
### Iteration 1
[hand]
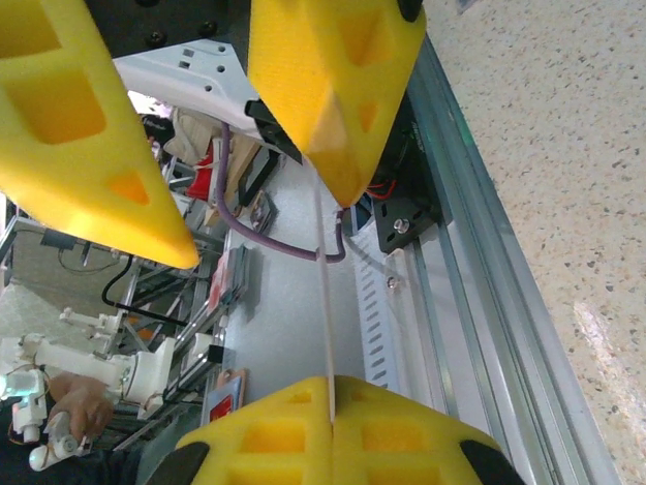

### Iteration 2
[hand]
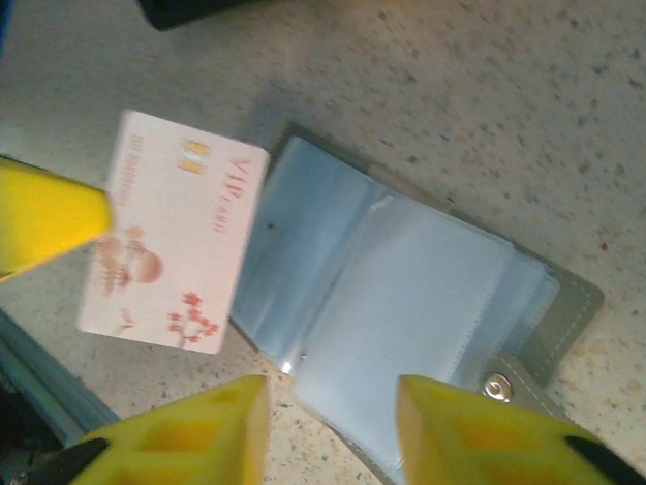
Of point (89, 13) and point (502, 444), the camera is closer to point (502, 444).
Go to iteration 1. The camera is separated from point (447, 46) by 404 millimetres.
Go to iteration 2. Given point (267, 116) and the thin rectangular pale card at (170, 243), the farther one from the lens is point (267, 116).
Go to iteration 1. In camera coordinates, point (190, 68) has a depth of 326 millimetres.
